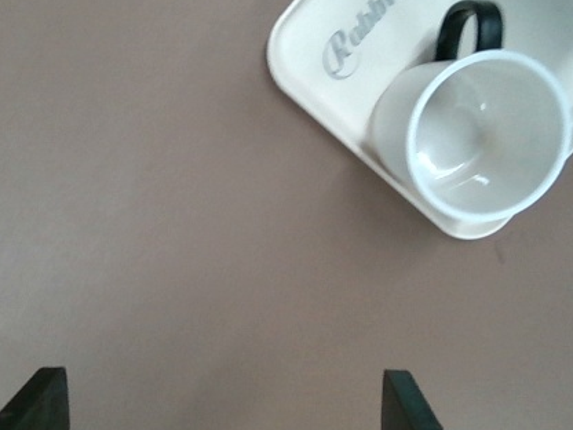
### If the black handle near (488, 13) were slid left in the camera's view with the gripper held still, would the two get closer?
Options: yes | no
yes

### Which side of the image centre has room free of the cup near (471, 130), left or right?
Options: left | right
left

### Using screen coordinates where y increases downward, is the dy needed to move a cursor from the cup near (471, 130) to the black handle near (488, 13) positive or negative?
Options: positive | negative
negative

